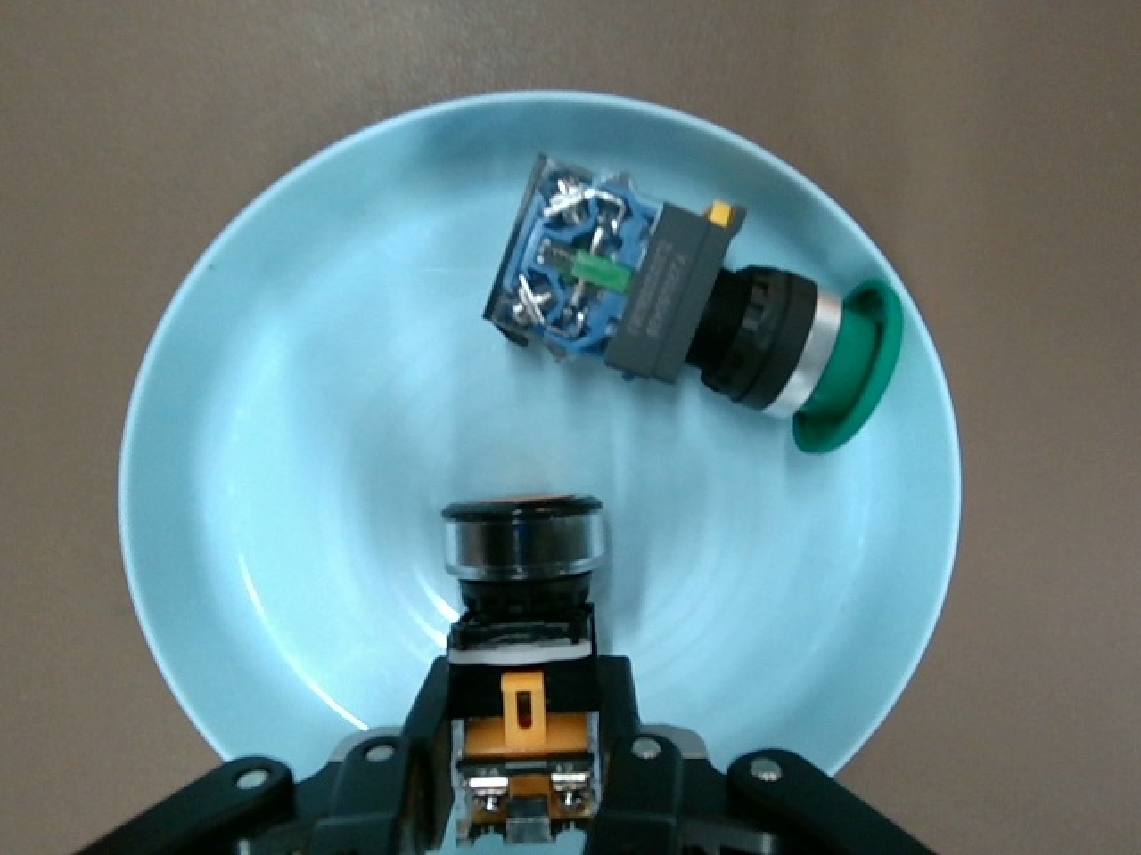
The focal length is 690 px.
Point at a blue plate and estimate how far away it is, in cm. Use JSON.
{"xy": [268, 446], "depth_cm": 16.2}
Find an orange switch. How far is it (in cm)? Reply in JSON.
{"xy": [521, 542], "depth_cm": 14.1}
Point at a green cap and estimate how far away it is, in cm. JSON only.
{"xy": [851, 369], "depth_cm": 14.0}
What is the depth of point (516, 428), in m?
0.165
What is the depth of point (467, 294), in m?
0.158
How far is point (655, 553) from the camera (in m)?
0.173
